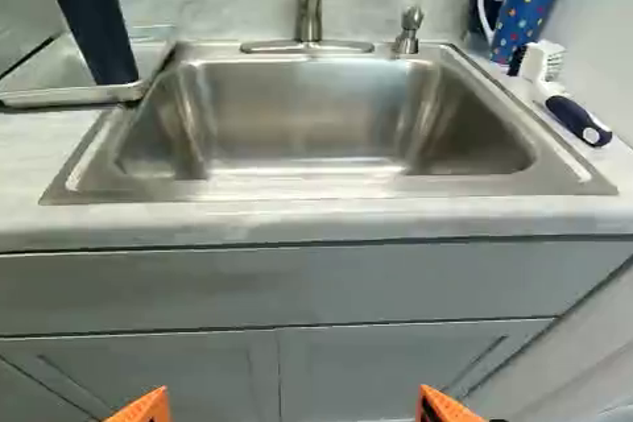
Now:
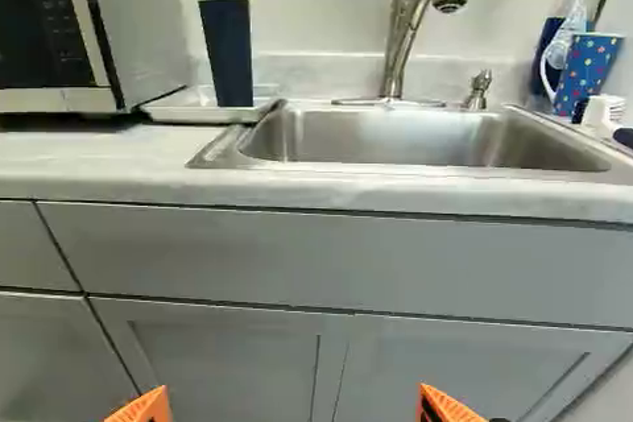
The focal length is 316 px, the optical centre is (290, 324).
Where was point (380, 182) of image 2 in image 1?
[277, 213]
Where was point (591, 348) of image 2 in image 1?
[508, 333]
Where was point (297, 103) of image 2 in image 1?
[197, 49]
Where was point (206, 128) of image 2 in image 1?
[78, 113]
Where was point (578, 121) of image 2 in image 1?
[515, 73]
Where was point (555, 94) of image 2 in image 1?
[493, 35]
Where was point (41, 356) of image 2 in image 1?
out of view
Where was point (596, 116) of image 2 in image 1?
[533, 71]
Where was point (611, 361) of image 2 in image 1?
[526, 340]
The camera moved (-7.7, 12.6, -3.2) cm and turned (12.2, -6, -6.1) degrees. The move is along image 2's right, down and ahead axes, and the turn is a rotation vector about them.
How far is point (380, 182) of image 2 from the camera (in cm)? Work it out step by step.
Match in image 1: (277, 213)
Lens distortion: small
With the camera's turn undone = (277, 213) rotated by (-12.2, 6, 6.1) degrees = (318, 285)
Disparity in y = 285 − 182 = 103 px
Pixels from centre = 285 − 324 = -39 px
Depth = (focal length × move down − pixels from centre × move ahead) ÷ disparity = (316 × 12.6 − (-39) × (-3.2)) ÷ 103 = (3981.6 − 124.8) ÷ 103 = 3856.8 ÷ 103 = 37.4 cm
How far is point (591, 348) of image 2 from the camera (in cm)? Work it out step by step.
Match in image 1: (508, 333)
Lens distortion: small
With the camera's turn undone = (508, 333) rotated by (-12.2, 6, 6.1) degrees = (565, 434)
Disparity in y = 434 − 348 = 86 px
Pixels from centre = 434 − 324 = 110 px
Depth = (focal length × move down − pixels from centre × move ahead) ÷ disparity = (316 × 12.6 − 110 × (-3.2)) ÷ 86 = (3981.6 − (-352)) ÷ 86 = 4333.6 ÷ 86 = 50.4 cm
